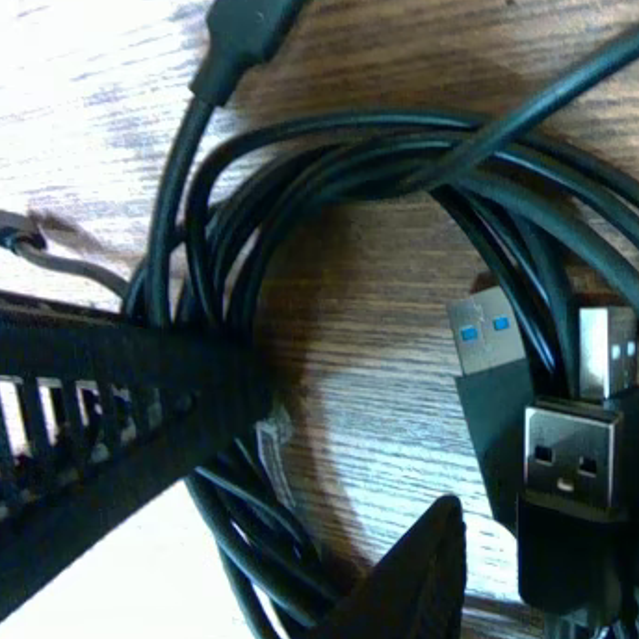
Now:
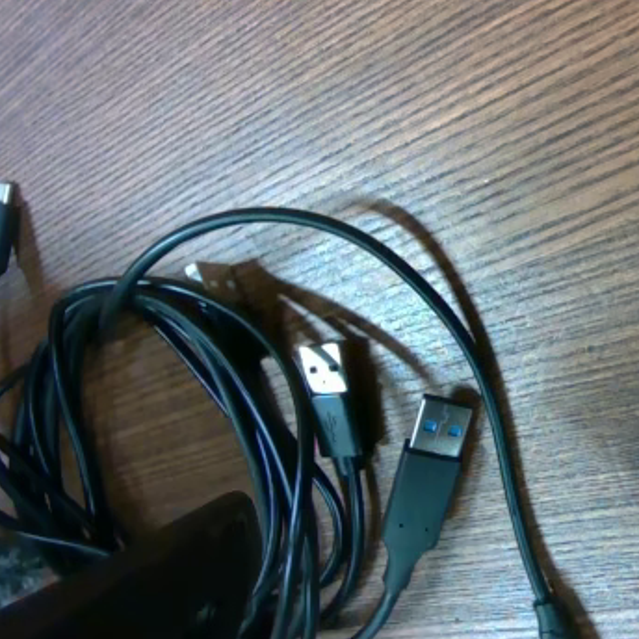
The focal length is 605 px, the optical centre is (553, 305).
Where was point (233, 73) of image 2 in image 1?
out of view
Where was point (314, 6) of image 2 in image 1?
out of view
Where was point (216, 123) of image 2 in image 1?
out of view
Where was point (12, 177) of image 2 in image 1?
out of view
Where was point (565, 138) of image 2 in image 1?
out of view
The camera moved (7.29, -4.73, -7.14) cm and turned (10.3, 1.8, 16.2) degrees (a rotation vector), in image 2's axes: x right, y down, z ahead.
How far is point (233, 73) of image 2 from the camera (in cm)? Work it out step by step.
In image 1: out of view, so can't triangulate
Depth by eye ≈ 15.7 cm
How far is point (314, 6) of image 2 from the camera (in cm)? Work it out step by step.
In image 1: out of view, so can't triangulate
Depth by eye ≈ 14.5 cm
